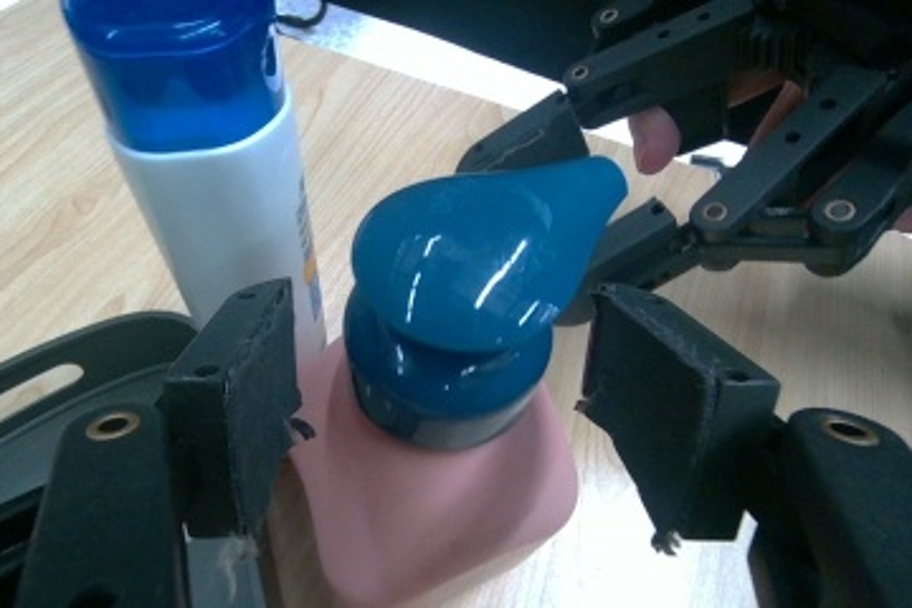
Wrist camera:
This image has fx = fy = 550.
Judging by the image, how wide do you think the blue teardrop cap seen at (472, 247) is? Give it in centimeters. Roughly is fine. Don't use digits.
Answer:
Four centimetres
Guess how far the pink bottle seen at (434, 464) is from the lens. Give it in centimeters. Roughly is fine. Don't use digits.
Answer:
Eleven centimetres
